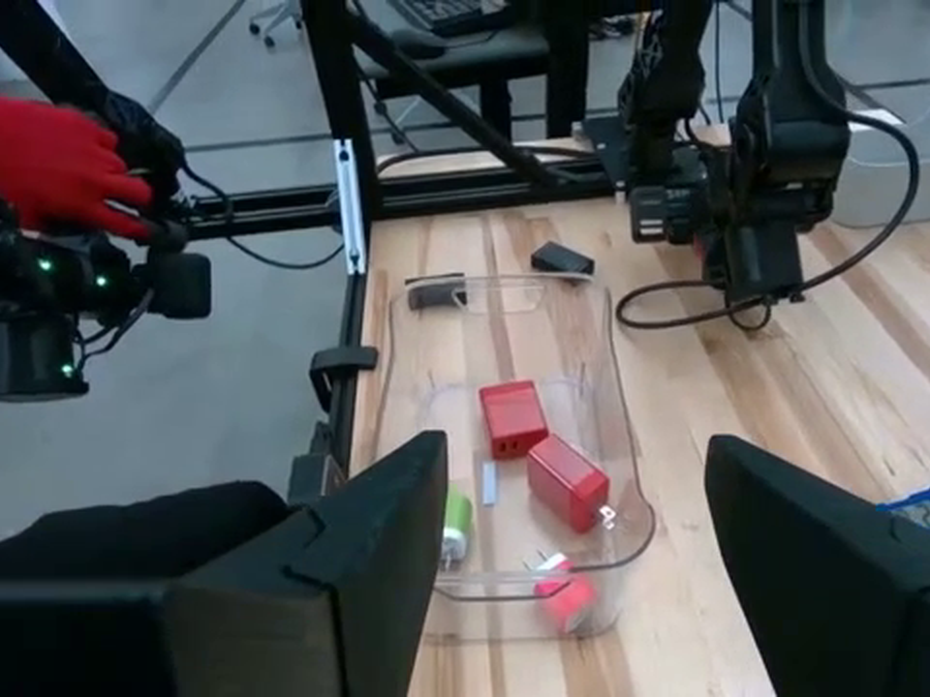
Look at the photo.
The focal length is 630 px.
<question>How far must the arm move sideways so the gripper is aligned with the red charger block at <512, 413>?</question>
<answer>For the red charger block at <512, 413>: 1.6cm left.</answer>
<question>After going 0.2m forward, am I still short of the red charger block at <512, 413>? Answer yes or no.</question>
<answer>yes</answer>
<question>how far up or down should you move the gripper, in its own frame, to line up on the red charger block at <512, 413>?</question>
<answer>Go 16.4cm down.</answer>
